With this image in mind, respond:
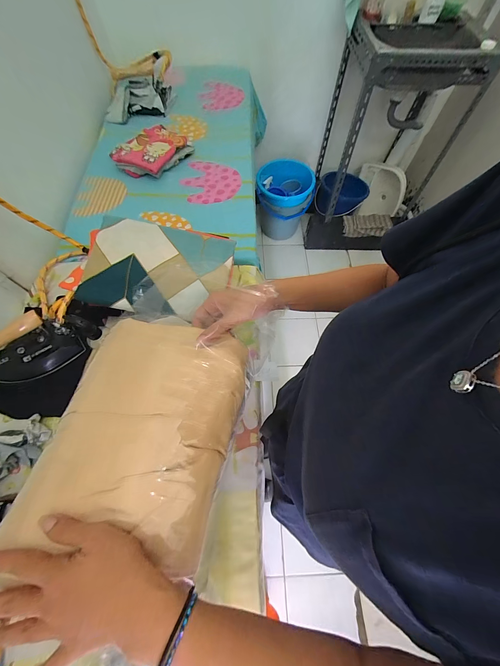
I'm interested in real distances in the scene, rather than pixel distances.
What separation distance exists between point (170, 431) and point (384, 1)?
1.862m

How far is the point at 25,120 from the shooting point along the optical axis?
2.378 feet

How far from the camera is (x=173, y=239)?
1.929ft

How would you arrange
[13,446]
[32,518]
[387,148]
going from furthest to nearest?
[387,148]
[13,446]
[32,518]

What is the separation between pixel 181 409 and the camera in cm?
31.6

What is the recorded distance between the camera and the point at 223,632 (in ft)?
0.709

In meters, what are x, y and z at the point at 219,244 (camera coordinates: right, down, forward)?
(-0.072, -0.213, 0.608)

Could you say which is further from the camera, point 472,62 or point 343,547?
point 472,62

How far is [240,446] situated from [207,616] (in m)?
0.308

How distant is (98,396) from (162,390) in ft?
0.270

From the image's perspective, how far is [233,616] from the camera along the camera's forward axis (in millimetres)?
230

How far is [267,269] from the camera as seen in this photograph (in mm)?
1876

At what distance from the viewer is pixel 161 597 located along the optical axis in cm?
21.3

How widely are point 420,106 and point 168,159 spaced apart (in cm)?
147.4

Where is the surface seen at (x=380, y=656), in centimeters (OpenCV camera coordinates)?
(11.3, 27.8, 21.7)

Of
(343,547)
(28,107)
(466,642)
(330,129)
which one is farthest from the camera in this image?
(330,129)

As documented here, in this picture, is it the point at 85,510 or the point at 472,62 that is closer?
the point at 85,510

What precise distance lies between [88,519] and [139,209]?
0.819m

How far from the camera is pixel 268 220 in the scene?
1.596m

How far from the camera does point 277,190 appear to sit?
1.660 meters

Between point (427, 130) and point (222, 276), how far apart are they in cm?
185.3

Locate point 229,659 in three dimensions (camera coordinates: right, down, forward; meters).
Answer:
(-0.016, 0.259, 0.200)

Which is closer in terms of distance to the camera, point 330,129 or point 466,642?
point 466,642
